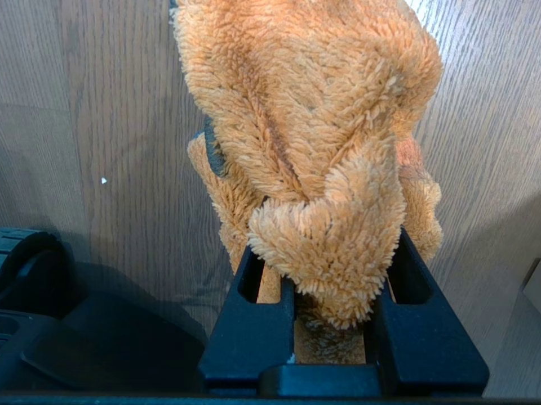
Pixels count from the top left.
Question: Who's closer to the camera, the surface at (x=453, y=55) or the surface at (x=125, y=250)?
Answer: The surface at (x=453, y=55).

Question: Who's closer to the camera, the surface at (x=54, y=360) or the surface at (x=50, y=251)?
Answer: The surface at (x=54, y=360).

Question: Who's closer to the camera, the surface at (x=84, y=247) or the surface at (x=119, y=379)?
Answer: The surface at (x=119, y=379).

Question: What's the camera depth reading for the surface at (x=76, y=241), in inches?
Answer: 19.9 inches.

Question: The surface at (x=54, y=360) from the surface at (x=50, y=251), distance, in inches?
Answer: 8.0 inches.

